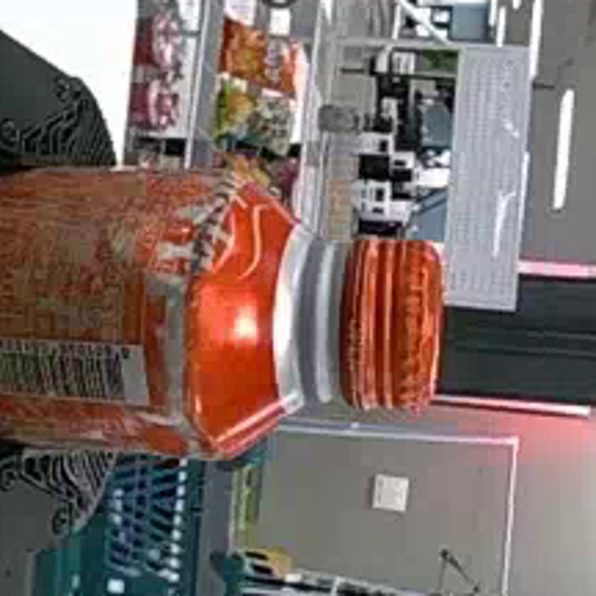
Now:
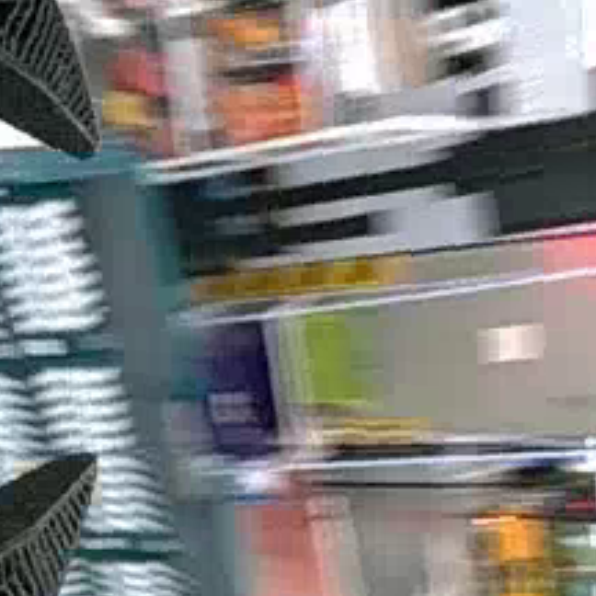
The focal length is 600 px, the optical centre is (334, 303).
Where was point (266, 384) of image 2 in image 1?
hidden
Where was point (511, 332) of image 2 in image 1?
[390, 481]
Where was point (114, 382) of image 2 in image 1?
hidden
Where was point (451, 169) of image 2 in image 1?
hidden
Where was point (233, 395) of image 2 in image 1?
hidden
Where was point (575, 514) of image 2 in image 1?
out of view
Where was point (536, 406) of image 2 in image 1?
[405, 557]
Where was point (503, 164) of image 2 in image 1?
hidden
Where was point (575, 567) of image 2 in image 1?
out of view
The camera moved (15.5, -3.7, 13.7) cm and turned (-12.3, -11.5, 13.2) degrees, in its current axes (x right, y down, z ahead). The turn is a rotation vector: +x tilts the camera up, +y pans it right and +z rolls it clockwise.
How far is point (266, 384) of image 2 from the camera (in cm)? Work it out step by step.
Same point in image 1: hidden, so can't triangulate
Depth ≈ 201.3 cm
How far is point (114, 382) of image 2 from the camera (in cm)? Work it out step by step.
Same point in image 1: hidden, so can't triangulate
Depth ≈ 43.2 cm
